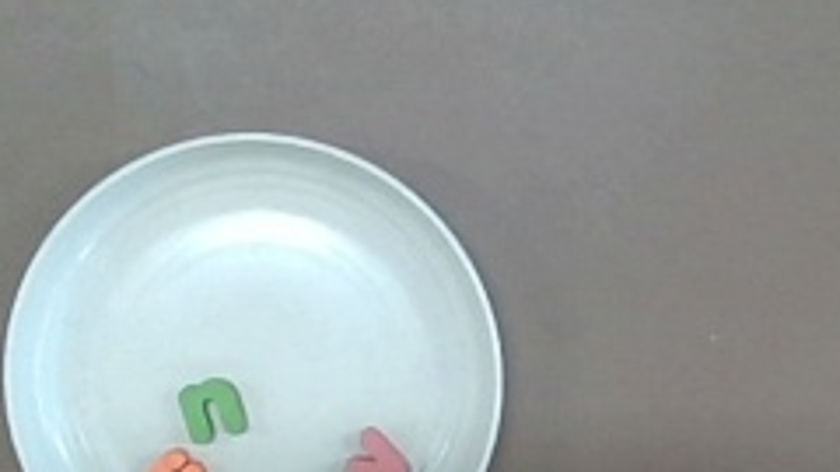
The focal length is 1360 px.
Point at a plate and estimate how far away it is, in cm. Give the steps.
Location: (253, 375)
Endpoints: (5, 377), (502, 377)
Size in the image = 502 - 5 = 497 px
Actual size: about 20.0 cm
Depth = focal length * actual size / size in the image = 1360 * 20.0 / 497 = 54.7 cm
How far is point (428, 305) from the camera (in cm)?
55.9
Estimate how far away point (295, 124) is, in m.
0.554
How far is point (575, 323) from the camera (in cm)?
56.4
